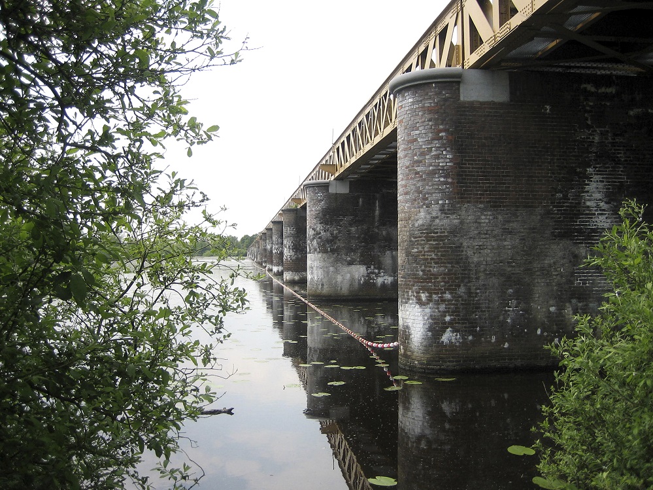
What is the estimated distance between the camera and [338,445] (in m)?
5.90

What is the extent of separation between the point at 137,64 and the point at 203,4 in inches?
21.5

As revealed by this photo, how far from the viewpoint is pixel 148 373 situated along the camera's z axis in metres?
2.68

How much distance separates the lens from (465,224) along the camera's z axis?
9.04 meters

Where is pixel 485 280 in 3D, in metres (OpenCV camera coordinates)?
(2.66, 0.60, 9.04)

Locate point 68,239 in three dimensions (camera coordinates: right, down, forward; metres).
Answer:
(-1.12, -0.02, 2.36)

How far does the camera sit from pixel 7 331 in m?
2.46

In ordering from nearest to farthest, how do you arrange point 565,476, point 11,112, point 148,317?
point 11,112 < point 148,317 < point 565,476

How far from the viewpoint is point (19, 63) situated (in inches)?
94.0

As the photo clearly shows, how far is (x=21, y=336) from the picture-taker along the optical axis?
2.71 meters

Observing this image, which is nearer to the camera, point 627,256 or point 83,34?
point 83,34

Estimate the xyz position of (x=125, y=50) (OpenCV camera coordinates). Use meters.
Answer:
(-1.04, -1.00, 2.80)

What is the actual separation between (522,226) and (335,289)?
1343cm

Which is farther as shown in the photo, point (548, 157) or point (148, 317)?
point (548, 157)

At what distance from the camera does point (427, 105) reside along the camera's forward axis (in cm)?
925

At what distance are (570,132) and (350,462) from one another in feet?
23.1

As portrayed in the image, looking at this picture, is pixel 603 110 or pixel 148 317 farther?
pixel 603 110

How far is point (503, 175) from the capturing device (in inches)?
363

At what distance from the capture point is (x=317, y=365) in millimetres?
9969

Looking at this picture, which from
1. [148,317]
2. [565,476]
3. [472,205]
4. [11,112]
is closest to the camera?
[11,112]

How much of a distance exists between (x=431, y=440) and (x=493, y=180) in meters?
4.90

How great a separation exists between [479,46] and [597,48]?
1740 millimetres

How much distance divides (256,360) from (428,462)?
19.6 feet
